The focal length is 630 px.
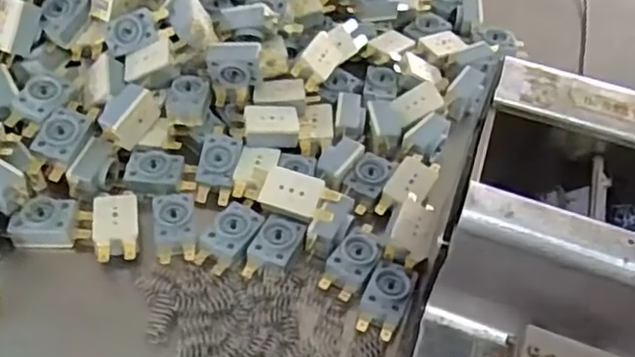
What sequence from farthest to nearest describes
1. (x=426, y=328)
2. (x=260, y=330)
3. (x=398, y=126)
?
(x=398, y=126) → (x=260, y=330) → (x=426, y=328)

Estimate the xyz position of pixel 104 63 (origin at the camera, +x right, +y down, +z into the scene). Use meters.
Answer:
(-0.154, -0.083, 0.456)

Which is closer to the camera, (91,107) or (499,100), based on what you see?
(499,100)

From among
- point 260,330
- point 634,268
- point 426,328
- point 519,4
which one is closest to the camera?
point 634,268

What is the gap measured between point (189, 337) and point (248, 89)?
0.629 feet

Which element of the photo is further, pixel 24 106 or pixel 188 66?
pixel 188 66

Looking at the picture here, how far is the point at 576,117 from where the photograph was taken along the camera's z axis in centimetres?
30.4

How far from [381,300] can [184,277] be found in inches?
4.75

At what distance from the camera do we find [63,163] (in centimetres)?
41.5

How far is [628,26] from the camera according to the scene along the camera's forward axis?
2.017 ft

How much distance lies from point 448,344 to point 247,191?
0.605 ft

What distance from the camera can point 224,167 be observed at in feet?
1.414

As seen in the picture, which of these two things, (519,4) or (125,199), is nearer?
(125,199)

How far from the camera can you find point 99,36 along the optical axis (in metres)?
0.480

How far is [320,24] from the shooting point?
1.788 feet

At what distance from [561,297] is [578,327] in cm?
1.8

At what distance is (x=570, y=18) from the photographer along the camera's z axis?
2.001 feet

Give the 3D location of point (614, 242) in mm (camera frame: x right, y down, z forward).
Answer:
(120, 26, 255)

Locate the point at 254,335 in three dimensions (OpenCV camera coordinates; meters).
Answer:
(-0.037, 0.091, 0.366)

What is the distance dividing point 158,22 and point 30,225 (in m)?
0.178

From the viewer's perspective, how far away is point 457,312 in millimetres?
301

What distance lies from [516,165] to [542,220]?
111 mm

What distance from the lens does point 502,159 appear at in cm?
36.5
